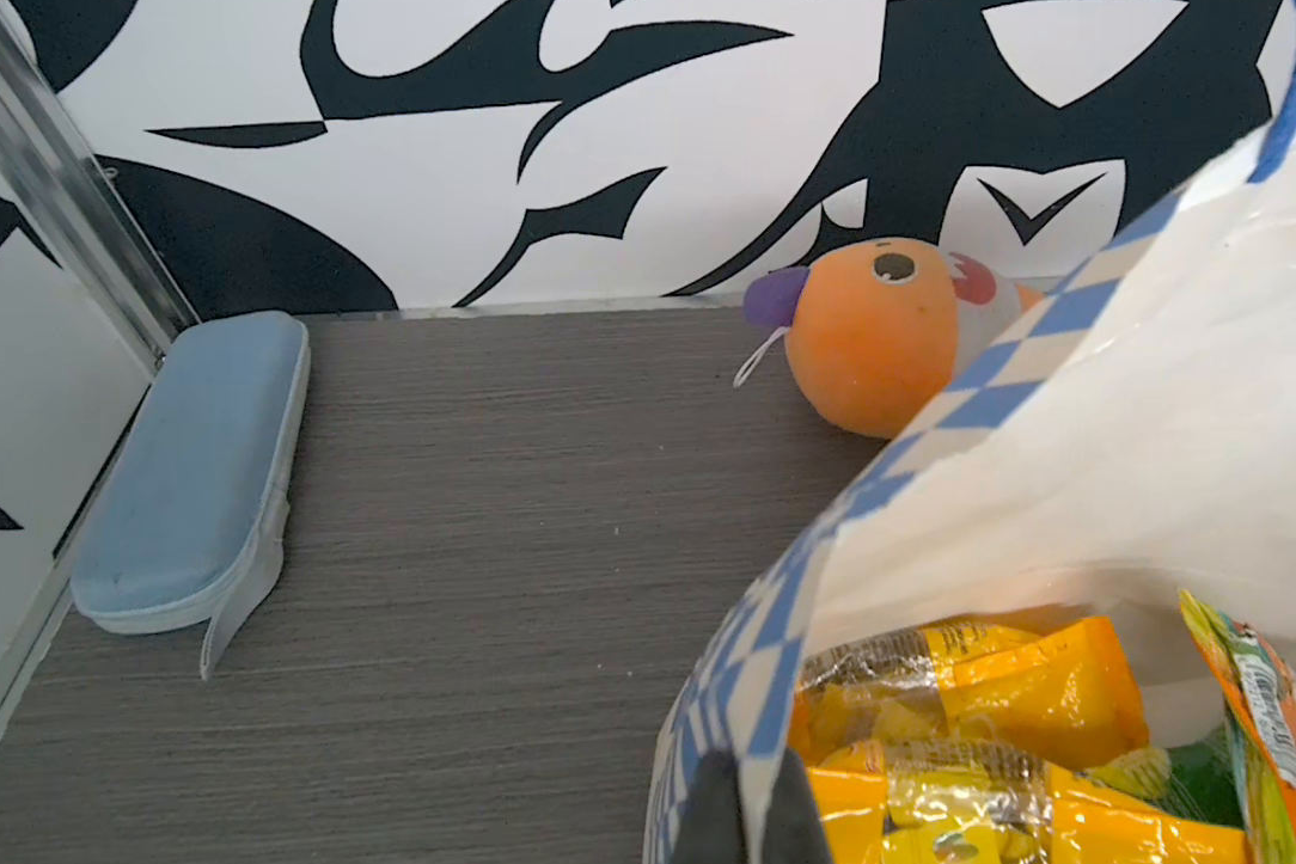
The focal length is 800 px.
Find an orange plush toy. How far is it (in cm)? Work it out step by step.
Location: (884, 318)
Opposite edges: (839, 425), (917, 241)
Apparent span = sqrt((917 - 839)**2 + (425 - 241)**2) = 200 px
Physical span ~ 9.8 cm
Distance from the camera = focal length * physical span / apparent span = 800 * 9.8 / 200 = 39.2 cm
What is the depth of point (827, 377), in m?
0.41
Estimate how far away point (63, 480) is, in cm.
47.6
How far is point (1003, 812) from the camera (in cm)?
21.7
